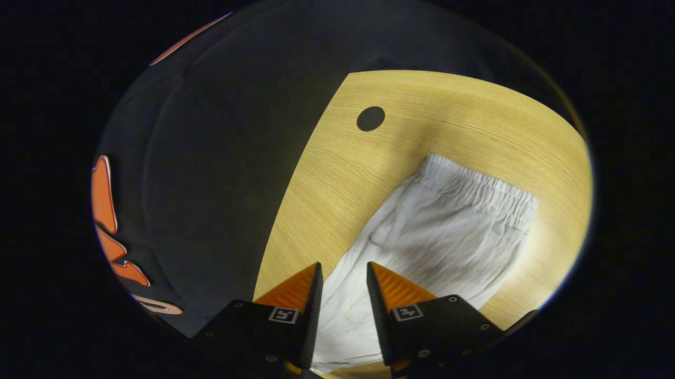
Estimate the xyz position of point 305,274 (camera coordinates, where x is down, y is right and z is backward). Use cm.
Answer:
(7.4, -2.7, -12.0)

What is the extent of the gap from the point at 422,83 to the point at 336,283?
40.3cm

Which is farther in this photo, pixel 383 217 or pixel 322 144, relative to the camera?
pixel 322 144

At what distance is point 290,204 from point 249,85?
0.291 metres

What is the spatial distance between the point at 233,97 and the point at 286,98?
0.340ft

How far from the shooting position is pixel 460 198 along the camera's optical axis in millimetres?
149

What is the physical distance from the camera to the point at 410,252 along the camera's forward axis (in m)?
0.171

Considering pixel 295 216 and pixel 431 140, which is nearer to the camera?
pixel 431 140

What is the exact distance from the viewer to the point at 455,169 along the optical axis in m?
0.158

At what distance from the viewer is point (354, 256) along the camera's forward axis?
221 millimetres

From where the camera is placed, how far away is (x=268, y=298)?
80mm

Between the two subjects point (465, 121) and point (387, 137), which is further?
point (387, 137)

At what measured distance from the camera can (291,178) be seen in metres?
0.382

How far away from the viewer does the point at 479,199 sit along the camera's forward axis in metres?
0.134

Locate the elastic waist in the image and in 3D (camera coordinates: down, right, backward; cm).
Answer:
[482, 186], at (-0.9, 15.6, -13.4)

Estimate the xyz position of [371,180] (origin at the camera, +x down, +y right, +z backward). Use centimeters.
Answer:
(-2.1, 4.8, -24.1)

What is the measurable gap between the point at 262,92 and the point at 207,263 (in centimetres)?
43.5

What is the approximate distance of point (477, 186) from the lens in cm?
13.8
